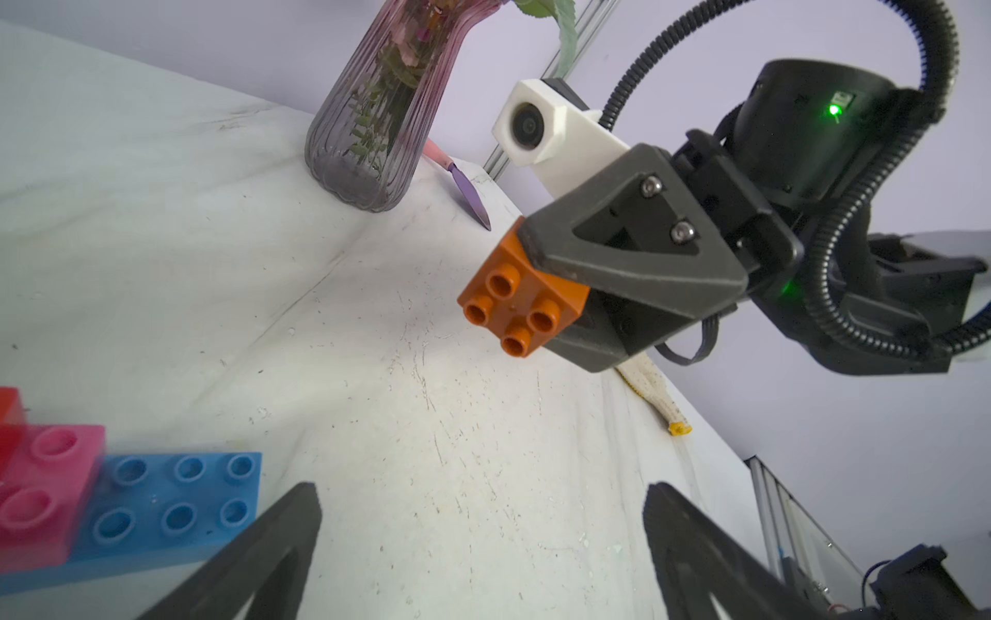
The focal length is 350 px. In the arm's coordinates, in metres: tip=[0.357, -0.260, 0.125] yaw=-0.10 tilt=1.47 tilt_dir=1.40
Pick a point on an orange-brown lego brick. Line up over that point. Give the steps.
Orange-brown lego brick: at (514, 300)
Spot straight below the gripper: below the image
Gap right in the image ≈ -0.012 m
Gap up in the image ≈ 0.042 m
Image right, in the arm's axes = (cos(yaw), sin(yaw)) = (cos(-0.10), sin(-0.10)) = (0.995, -0.100)
Image up, in the arm's axes = (-sin(yaw), cos(yaw)) = (0.100, 0.995)
Move = gap right × image right + gap up × image up = -0.012 × (0.995, -0.100) + 0.042 × (0.100, 0.995) = (-0.008, 0.043) m
Target = tip + move = (0.357, -0.260) + (-0.008, 0.043) = (0.349, -0.217) m
Length of the move = √((-0.008)² + 0.043²) = 0.044 m
Already lined up (within 0.02 m)? 0.044 ≥ 0.02, so no
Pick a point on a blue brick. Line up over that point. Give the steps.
Blue brick: at (170, 507)
Spot straight below the gripper: below the image
Gap right in the image ≈ -0.077 m
Gap up in the image ≈ 0.013 m
Image right, in the arm's axes = (cos(yaw), sin(yaw)) = (cos(-0.10), sin(-0.10)) = (0.995, -0.100)
Image up, in the arm's axes = (-sin(yaw), cos(yaw)) = (0.100, 0.995)
Move = gap right × image right + gap up × image up = -0.077 × (0.995, -0.100) + 0.013 × (0.100, 0.995) = (-0.075, 0.021) m
Target = tip + move = (0.357, -0.260) + (-0.075, 0.021) = (0.282, -0.239) m
Length of the move = √((-0.075)² + 0.021²) = 0.078 m
Already lined up (within 0.02 m)? 0.078 ≥ 0.02, so no
